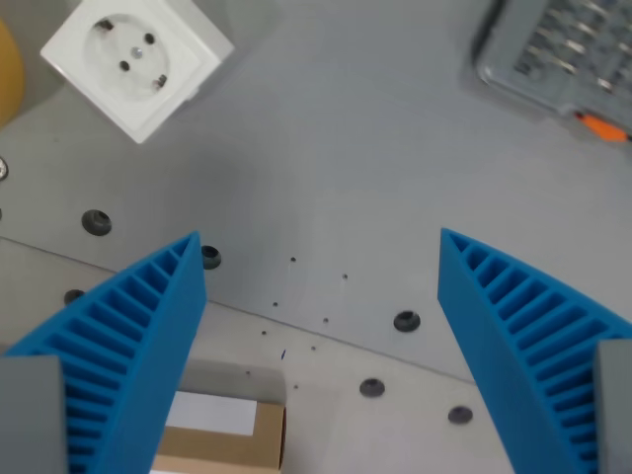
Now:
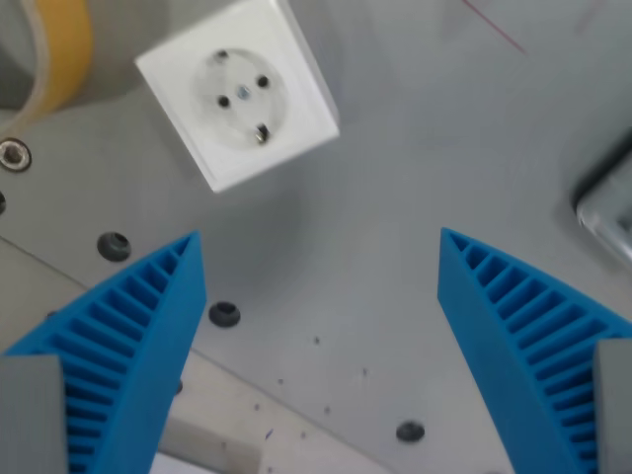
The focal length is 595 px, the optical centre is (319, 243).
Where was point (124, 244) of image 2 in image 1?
[107, 220]
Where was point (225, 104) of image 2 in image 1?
[127, 67]
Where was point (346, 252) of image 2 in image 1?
[288, 172]
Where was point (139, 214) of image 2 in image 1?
[106, 189]
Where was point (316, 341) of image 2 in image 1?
[292, 259]
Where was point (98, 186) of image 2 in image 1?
[65, 174]
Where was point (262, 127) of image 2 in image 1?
[162, 78]
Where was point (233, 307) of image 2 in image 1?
[214, 251]
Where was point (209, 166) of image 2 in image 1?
[126, 122]
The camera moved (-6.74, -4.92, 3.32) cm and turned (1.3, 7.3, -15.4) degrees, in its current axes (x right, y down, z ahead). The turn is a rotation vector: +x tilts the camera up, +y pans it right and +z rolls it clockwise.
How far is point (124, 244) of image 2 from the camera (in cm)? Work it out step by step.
Match in image 1: (107, 220)
Lens distortion: small
With the camera's turn undone = (107, 220) rotated by (-1.3, -7.3, 15.4) degrees = (31, 164)
Parallax in x = 31 - 124 = -93 px
Pixels from centre = 31 - 319 = -288 px
Depth = (focal length × move right - pixels from centre × move ahead) / parallax = (595 × (-6.74) - (-288) × 3.32) / (-93) = (-4010.3 - (-956.16)) / (-93) = -3054.14 / (-93) = 32.8 cm
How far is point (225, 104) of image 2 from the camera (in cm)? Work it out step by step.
Match in image 1: (127, 67)
Lens distortion: small
With the camera's turn undone = (127, 67) rotated by (-1.3, -7.3, 15.4) degrees = (97, 17)
Parallax in x = 97 - 225 = -128 px
Pixels from centre = 97 - 319 = -222 px
Depth = (focal length × move right - pixels from centre × move ahead) / parallax = (595 × (-6.74) - (-222) × 3.32) / (-128) = (-4010.3 - (-737.04)) / (-128) = -3273.26 / (-128) = 25.6 cm
